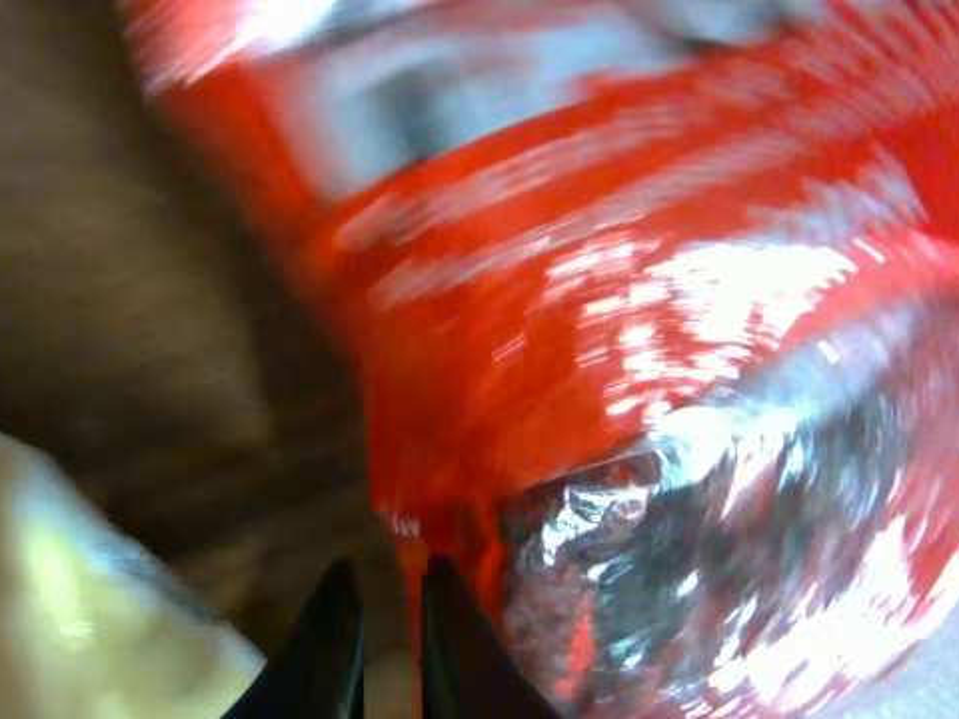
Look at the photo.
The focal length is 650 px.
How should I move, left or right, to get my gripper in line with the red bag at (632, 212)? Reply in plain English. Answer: Should be right.
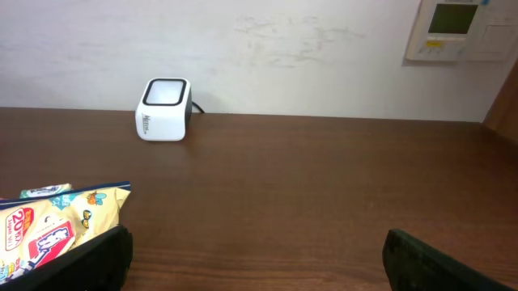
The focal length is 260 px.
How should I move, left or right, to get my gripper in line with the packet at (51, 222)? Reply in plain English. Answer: Should be left.
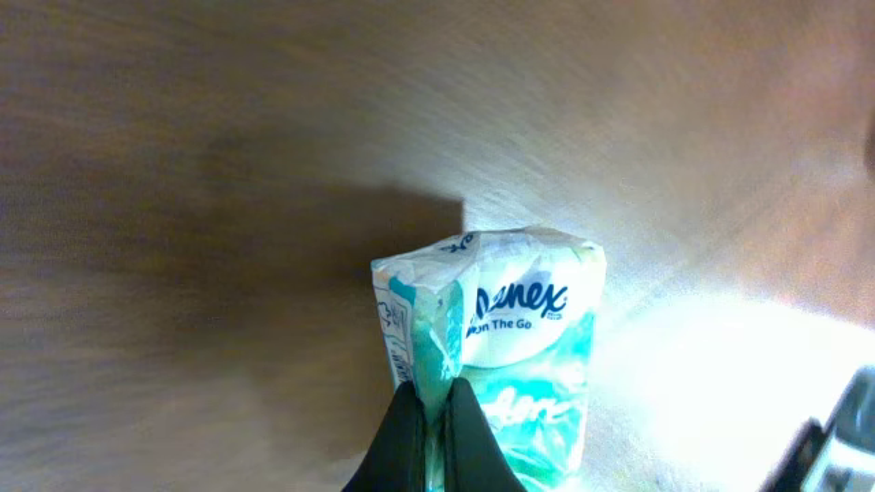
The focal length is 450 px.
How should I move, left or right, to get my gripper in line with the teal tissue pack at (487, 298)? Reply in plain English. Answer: Should be right.
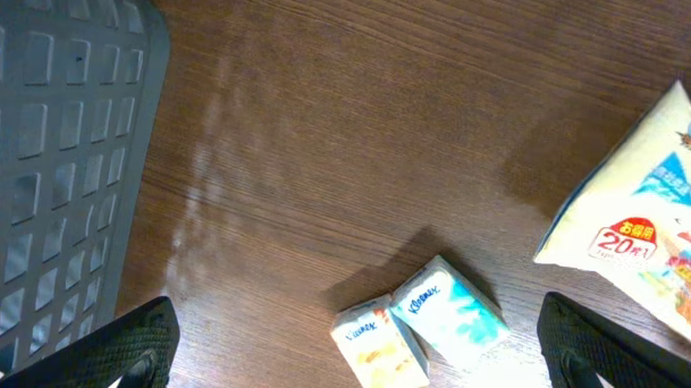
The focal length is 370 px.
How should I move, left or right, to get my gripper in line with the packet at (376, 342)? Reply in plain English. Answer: Should be right.
